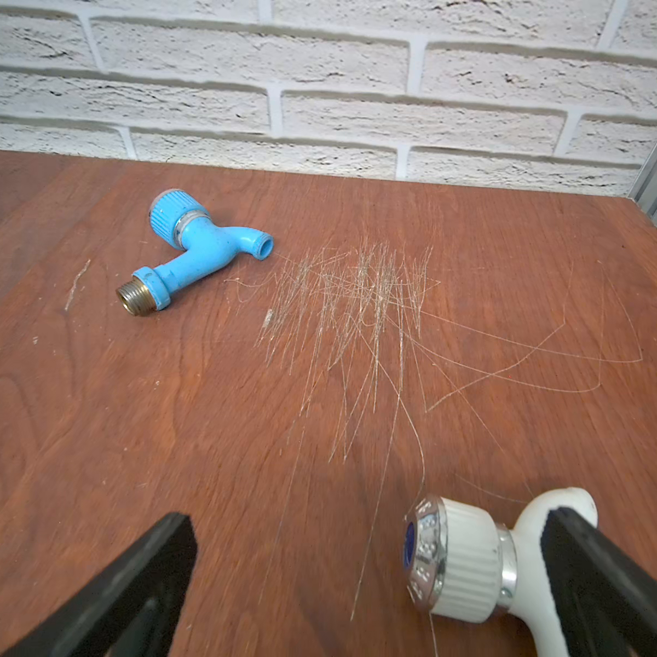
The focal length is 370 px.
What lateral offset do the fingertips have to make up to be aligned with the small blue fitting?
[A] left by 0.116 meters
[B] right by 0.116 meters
[A]

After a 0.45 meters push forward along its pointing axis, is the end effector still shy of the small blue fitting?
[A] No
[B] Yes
[A]

